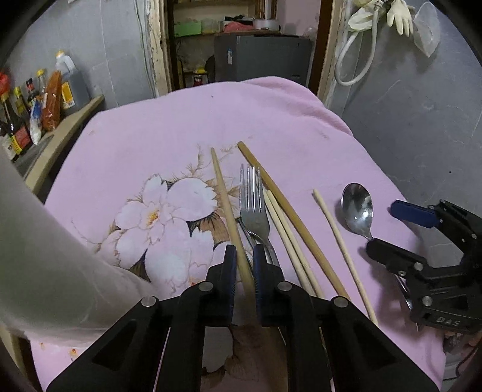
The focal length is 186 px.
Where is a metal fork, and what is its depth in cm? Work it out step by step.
Location: (255, 208)
Edge pixels: (241, 219), (266, 214)
Size in pixels = √((266 - 241)² + (219 - 214)²) = 25 px
Physical size ≈ 2.2 cm
Distance from the camera = focal length × physical size / size in pixels = 186 × 2.2 / 25 = 16.4 cm
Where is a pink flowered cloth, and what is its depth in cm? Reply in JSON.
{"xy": [187, 126], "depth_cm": 23.5}
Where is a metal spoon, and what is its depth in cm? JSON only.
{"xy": [357, 208], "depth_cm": 13.8}
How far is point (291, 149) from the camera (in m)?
0.21
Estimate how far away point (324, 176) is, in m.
0.19
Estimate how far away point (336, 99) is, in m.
0.71
